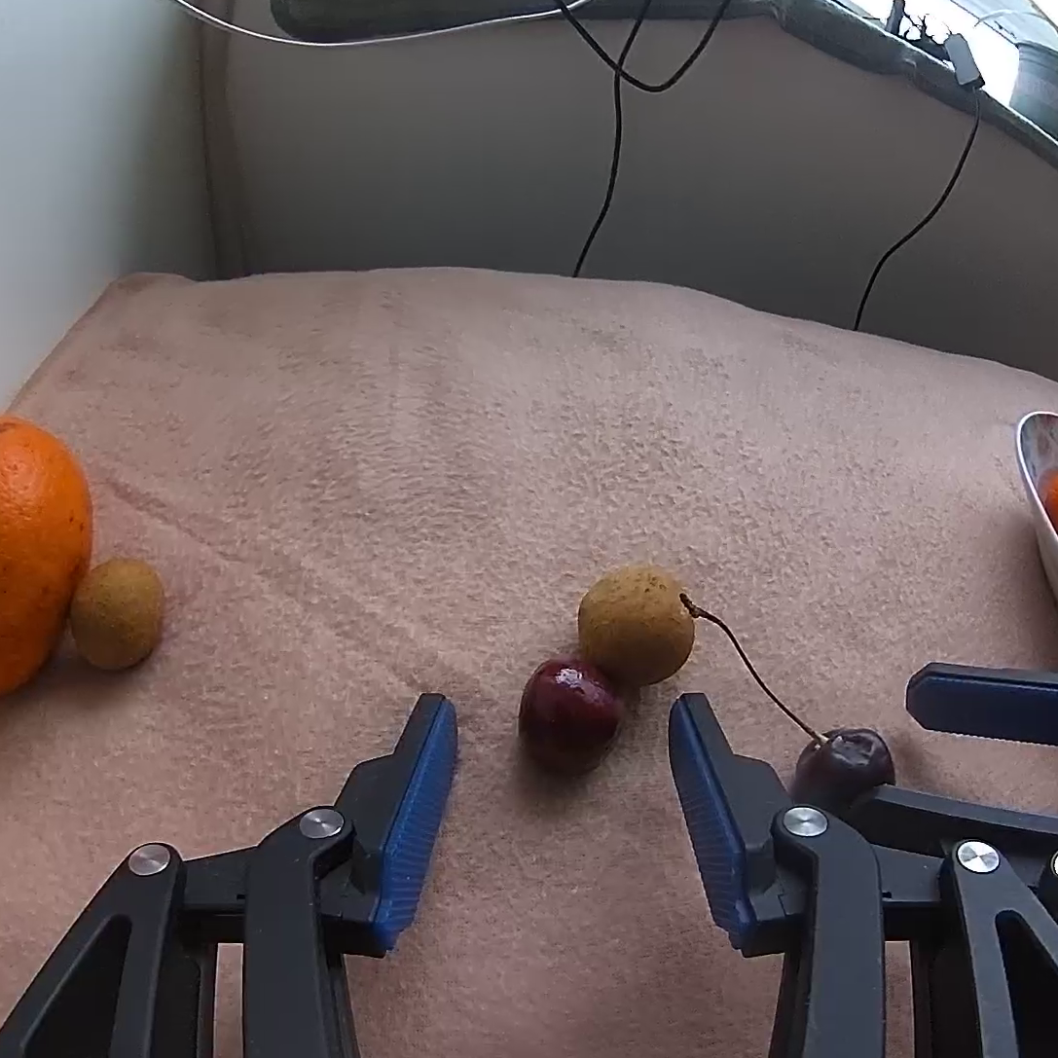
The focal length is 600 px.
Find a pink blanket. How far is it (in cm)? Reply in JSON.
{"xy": [576, 416], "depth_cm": 19.6}
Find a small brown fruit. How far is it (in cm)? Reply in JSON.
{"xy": [116, 615], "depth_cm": 10.9}
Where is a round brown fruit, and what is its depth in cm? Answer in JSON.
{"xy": [637, 625], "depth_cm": 12.5}
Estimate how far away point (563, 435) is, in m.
0.189
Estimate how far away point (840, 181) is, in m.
0.338
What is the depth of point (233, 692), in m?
0.120
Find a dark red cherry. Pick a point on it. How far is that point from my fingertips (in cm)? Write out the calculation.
Where the fingertips would meet: at (562, 712), depth ≈ 13.1 cm
Dark red cherry: at (571, 712), depth ≈ 11.6 cm
Ahead = object depth - fingertip depth = 11.6 - 13.1 = -1.5 cm
Right of the fingertips ≈ 0.2 cm
Down from the fingertips ≈ -0.4 cm
Total distance = sqrt(ahead^2 + right^2 + down^2) = sqrt((-1.5)^2 + 0.2^2 + (-0.4)^2) = 1.6 cm
